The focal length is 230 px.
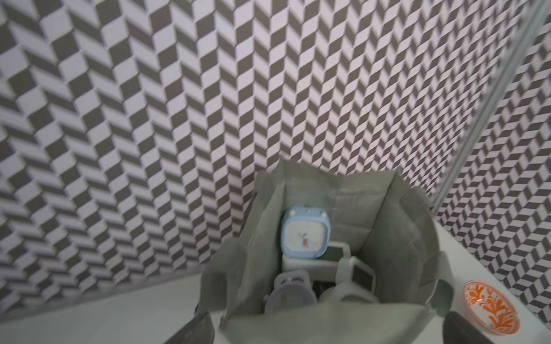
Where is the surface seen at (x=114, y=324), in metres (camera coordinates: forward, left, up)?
(0.460, 0.287, -0.260)

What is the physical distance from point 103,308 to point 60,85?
0.377 m

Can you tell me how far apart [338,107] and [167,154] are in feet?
1.098

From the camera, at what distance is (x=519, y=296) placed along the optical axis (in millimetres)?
535

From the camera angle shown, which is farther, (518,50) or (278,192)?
(518,50)

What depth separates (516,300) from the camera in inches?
19.15

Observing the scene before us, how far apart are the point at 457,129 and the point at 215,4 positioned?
0.679m

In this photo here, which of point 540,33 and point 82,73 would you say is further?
point 540,33

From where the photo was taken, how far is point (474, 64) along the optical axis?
0.516m

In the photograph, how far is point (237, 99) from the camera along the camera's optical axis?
418 millimetres

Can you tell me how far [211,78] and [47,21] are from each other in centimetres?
17.6

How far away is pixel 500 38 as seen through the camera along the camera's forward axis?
49.7 centimetres

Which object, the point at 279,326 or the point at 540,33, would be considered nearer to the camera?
the point at 279,326

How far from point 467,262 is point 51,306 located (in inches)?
37.53

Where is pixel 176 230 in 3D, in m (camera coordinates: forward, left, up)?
(0.518, 0.201, -0.116)

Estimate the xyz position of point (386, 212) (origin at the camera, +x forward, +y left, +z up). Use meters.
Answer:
(0.389, -0.200, -0.068)

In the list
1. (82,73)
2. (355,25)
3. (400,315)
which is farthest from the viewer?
(355,25)

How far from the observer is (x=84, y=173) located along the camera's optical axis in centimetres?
40.9

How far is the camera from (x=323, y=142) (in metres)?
0.515

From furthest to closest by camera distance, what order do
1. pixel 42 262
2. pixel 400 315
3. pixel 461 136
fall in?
pixel 461 136 → pixel 42 262 → pixel 400 315

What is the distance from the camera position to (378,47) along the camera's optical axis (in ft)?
1.423

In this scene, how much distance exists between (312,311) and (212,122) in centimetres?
32.4

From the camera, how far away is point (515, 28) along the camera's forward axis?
0.491 m
